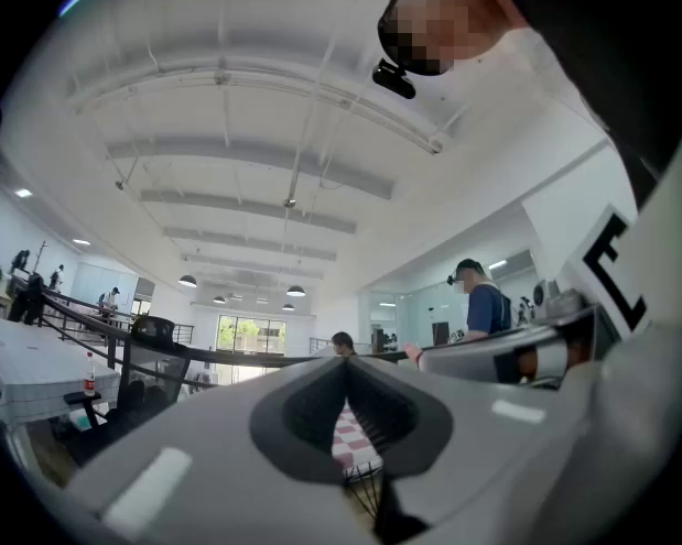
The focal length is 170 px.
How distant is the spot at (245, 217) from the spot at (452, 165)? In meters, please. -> approx. 4.123 m
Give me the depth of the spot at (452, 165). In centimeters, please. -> approx. 167.4 cm
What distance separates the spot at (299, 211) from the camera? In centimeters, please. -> approx. 364.5 cm
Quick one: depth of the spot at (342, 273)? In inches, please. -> approx. 187.2 in
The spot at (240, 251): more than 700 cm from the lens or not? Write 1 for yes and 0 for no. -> 0
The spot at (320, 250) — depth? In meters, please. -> approx. 5.083 m
